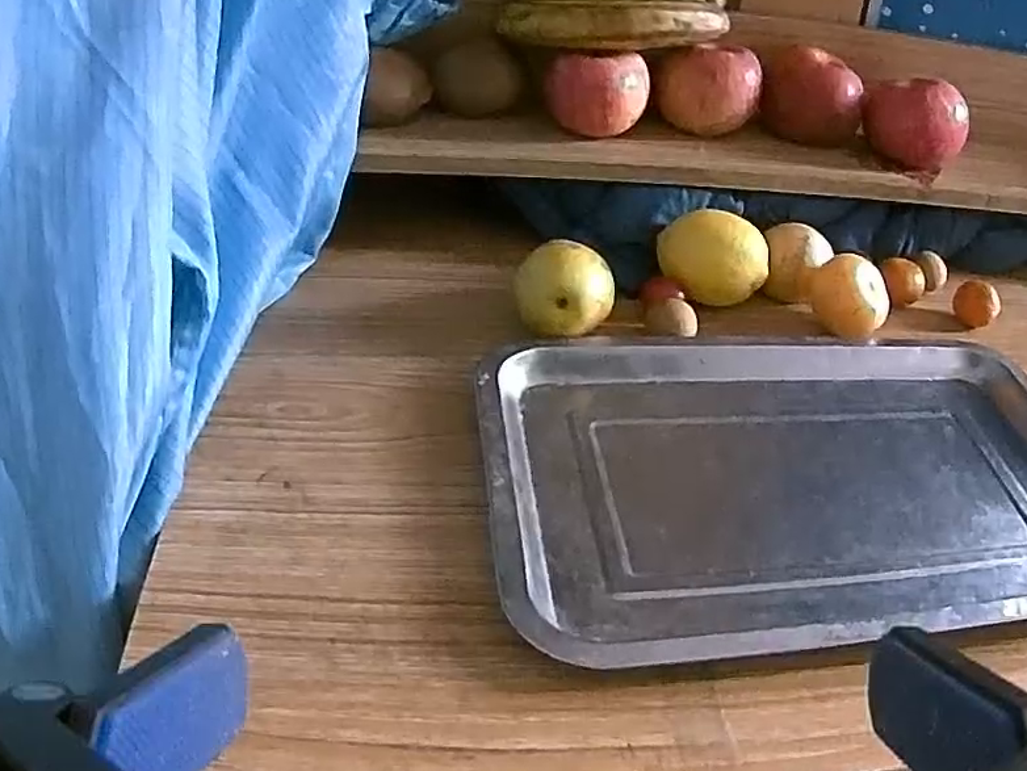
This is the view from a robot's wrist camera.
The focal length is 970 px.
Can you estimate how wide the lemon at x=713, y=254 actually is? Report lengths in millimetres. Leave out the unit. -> 60
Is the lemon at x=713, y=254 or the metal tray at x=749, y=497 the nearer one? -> metal tray
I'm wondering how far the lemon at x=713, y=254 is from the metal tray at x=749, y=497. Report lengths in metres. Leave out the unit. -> 0.162
